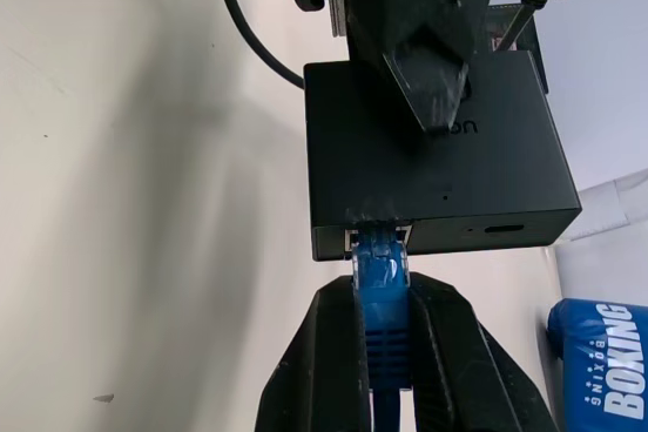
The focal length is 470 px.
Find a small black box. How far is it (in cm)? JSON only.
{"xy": [486, 186], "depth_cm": 10.1}
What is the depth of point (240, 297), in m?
0.195
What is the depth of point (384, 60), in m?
0.104
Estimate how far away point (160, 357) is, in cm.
15.3
